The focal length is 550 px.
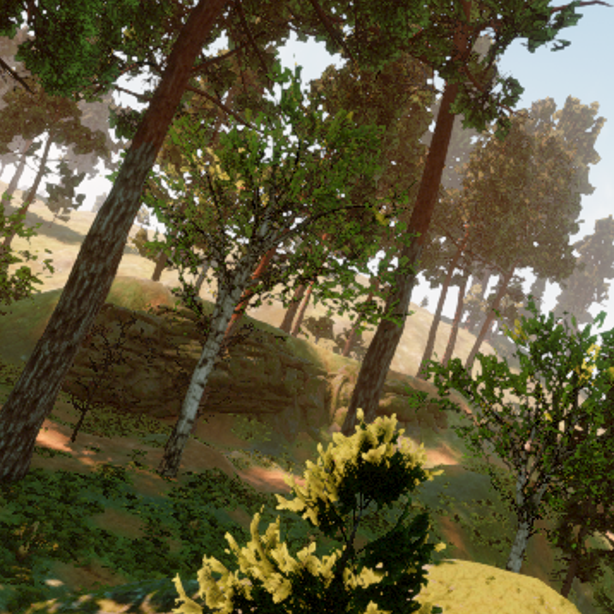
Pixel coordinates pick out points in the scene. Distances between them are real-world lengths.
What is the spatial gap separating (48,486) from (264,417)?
21.9 metres

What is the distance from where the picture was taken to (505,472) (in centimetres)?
3336

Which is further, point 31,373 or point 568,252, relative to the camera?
point 568,252

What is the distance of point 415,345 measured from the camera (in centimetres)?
7559

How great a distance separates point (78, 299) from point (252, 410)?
2226 cm

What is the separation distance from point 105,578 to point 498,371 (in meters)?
10.6

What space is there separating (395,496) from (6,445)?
1416cm

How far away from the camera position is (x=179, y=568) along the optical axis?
15.0m

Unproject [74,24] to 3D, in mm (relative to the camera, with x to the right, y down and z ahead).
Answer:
(-5606, -6938, 14002)

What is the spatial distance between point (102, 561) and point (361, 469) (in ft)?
35.4

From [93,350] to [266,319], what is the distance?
30331 mm

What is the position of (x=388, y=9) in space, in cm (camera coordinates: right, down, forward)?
(310, -1101, 1987)

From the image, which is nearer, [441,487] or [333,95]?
[441,487]

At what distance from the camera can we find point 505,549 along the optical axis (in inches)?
1136

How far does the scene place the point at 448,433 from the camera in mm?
43294

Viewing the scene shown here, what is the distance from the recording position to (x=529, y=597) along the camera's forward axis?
8430 millimetres

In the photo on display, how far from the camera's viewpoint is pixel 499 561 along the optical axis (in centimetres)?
2822

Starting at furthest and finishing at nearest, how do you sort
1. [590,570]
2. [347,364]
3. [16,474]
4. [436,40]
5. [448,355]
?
[448,355] > [347,364] > [590,570] > [436,40] > [16,474]

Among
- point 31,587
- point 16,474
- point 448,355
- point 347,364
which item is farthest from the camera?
point 448,355

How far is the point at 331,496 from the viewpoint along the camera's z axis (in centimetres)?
590

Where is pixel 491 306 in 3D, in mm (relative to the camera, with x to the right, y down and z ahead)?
(23850, -135, 68135)

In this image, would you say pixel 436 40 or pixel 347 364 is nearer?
pixel 436 40

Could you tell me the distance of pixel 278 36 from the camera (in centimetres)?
3285
